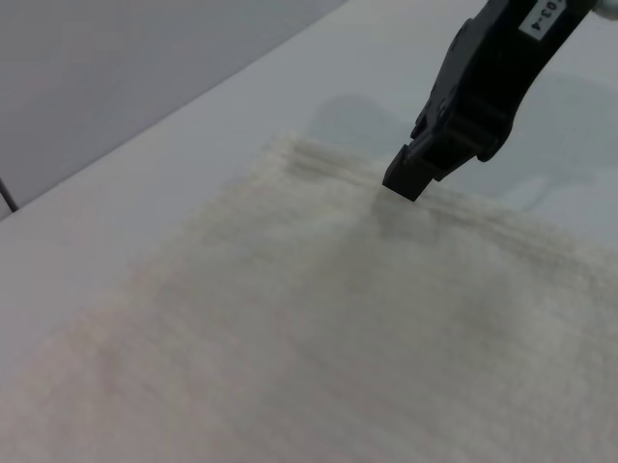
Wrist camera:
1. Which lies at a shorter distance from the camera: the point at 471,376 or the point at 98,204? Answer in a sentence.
I'd say the point at 471,376.
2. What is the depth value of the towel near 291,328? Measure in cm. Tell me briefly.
About 29.7 cm from the camera.
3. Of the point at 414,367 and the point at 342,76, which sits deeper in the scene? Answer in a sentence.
I think the point at 342,76.
